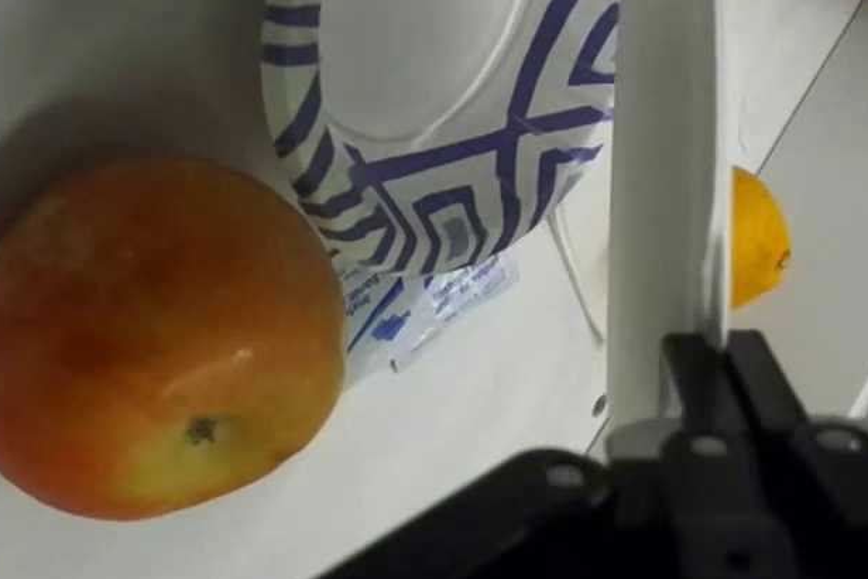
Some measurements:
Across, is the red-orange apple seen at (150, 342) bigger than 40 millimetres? yes
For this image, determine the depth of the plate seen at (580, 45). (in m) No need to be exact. 0.34
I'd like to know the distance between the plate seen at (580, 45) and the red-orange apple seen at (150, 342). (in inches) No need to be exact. 8
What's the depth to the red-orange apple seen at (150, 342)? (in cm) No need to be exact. 20
